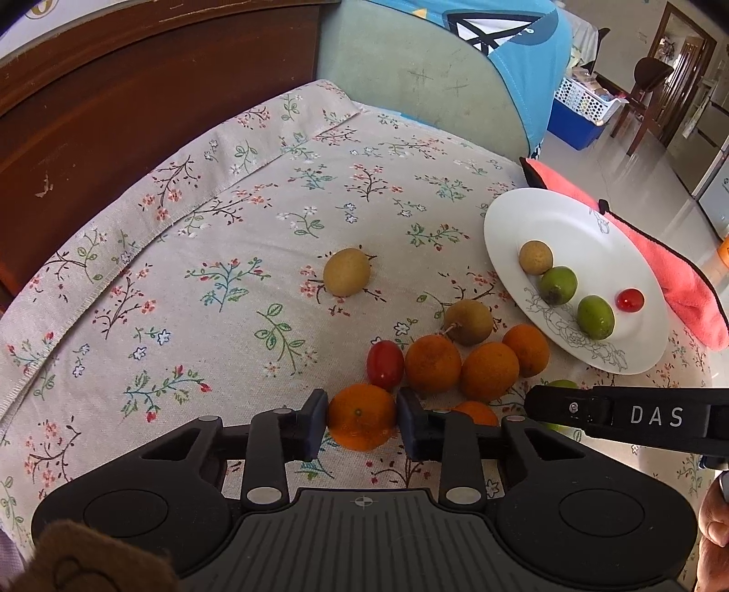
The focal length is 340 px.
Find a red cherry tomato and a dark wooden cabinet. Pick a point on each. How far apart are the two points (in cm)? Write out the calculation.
Red cherry tomato: pixel (384, 364), depth ≈ 17.0 cm
Dark wooden cabinet: pixel (114, 104), depth ≈ 15.4 cm
Gap in the image plane ≈ 25.3 cm
Depth gap = 17.0 − 15.4 = 1.6 cm
Straight-line distance = √(gap in the image plane² + depth gap²) = √(25.3² + 1.6²) = 25.4 cm
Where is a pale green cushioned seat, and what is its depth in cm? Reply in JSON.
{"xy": [410, 68], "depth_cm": 34.6}
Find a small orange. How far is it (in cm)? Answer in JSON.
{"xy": [362, 415], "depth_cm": 13.3}
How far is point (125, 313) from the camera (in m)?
0.183
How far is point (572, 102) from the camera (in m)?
1.189
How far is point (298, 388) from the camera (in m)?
0.174
